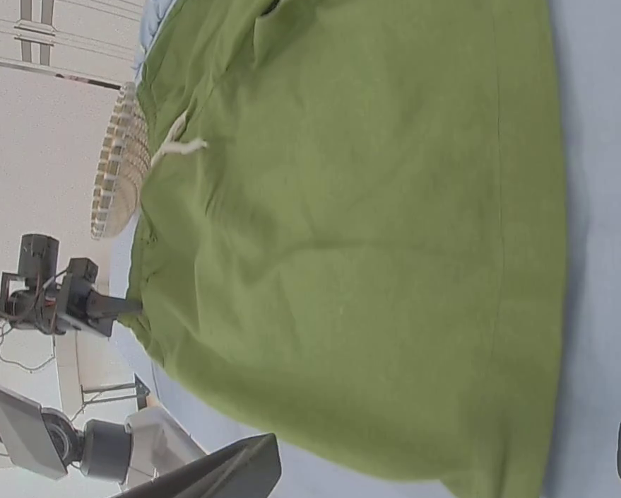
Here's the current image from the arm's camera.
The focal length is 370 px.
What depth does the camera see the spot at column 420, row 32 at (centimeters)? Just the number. 14.1
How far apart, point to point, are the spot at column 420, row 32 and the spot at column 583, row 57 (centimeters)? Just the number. 7.7
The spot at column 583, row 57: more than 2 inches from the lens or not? Yes
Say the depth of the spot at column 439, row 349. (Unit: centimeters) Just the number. 12.1
